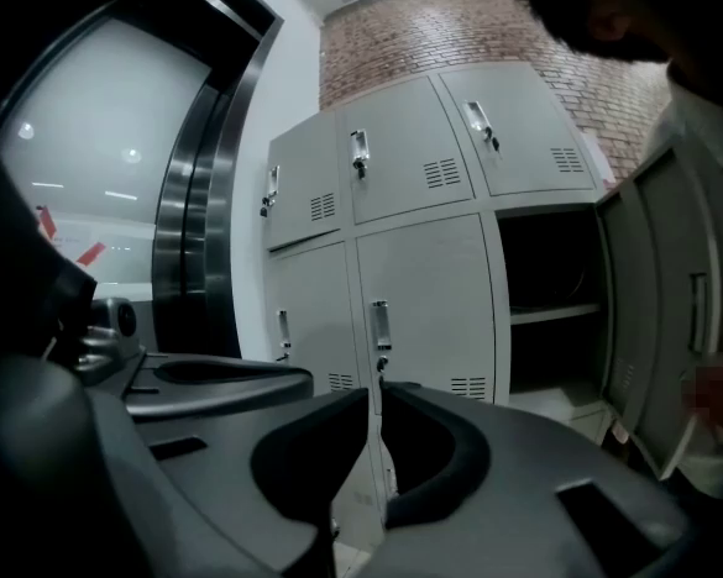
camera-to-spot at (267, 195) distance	51 cm
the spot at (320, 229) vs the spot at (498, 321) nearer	the spot at (498, 321)
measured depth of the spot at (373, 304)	40 cm
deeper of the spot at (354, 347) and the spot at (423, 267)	the spot at (354, 347)
